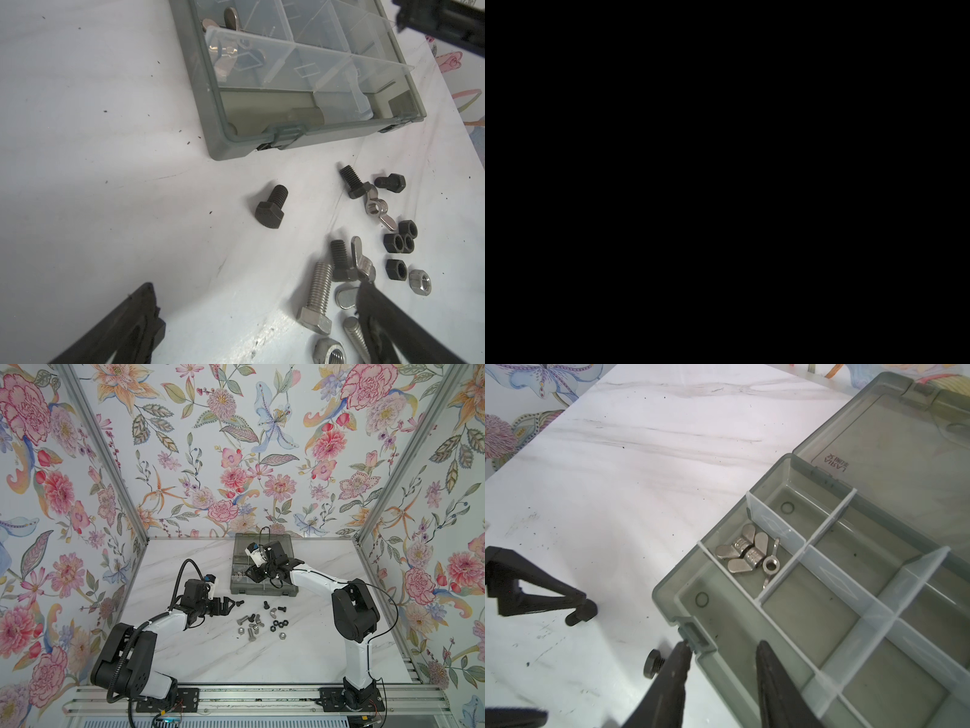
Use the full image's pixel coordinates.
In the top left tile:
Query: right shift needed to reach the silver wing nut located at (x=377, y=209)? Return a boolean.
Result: true
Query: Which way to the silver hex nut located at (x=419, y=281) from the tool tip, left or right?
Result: right
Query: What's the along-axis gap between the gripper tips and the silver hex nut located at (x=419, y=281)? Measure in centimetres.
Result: 10
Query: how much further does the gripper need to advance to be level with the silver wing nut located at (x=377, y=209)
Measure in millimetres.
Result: 135
